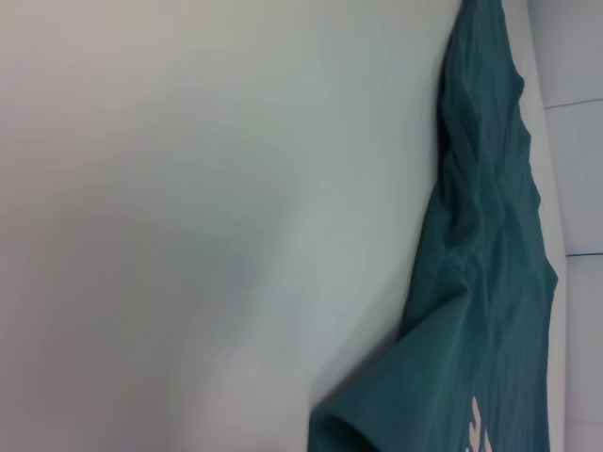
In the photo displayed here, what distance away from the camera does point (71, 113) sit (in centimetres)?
11.7

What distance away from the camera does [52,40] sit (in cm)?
11.4

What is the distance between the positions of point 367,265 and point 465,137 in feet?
0.496

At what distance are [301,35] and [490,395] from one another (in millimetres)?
348

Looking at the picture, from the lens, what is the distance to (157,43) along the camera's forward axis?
0.466 feet

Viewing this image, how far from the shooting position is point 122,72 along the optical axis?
0.429 ft

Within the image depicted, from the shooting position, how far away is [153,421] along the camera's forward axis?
132mm

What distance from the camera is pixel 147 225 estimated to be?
0.134 metres

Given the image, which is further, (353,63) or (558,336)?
(558,336)

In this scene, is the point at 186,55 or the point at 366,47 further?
the point at 366,47

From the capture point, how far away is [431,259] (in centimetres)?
31.9

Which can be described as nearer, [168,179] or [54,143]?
[54,143]

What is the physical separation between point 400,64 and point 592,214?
3.196ft

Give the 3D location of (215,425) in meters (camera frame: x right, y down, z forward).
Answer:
(-0.021, 0.051, 0.152)

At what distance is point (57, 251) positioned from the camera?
0.367ft

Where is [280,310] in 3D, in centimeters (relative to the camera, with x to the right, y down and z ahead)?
(-0.5, 2.6, 18.6)

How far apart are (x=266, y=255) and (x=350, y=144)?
3.54 inches
